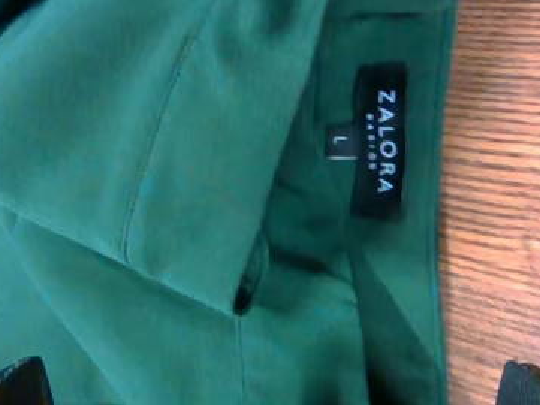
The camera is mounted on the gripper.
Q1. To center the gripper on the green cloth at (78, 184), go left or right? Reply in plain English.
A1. Pretty sure it's left.

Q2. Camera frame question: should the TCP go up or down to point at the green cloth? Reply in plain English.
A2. Up in the wrist-cam view.

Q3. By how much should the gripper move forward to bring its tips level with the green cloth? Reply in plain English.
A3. About 5.4 centimeters along the axis.

